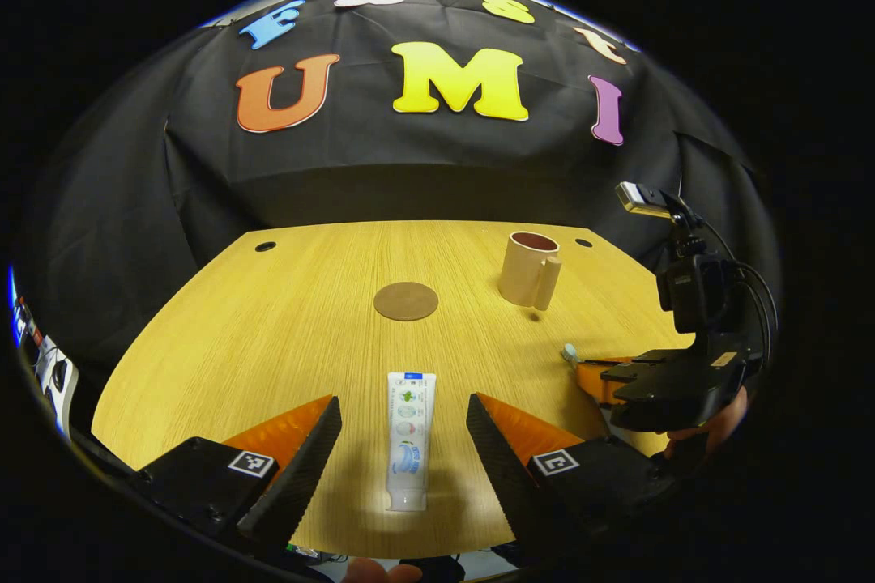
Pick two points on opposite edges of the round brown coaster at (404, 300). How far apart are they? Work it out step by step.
Physical size ≈ 8.5 cm
Opposite edges: (373, 301), (437, 301)
Apparent size = 437 - 373 = 64 px
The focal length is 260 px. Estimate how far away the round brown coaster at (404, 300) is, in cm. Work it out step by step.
Distance from the camera = focal length · physical size / apparent size = 260 · 8.5 / 64 = 34.5 cm
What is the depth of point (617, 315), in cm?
30.2
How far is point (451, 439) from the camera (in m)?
0.181
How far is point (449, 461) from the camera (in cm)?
16.3
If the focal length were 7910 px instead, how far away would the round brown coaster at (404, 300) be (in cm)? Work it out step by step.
Distance from the camera = focal length · physical size / apparent size = 7910 · 8.5 / 64 = 1050.5 cm
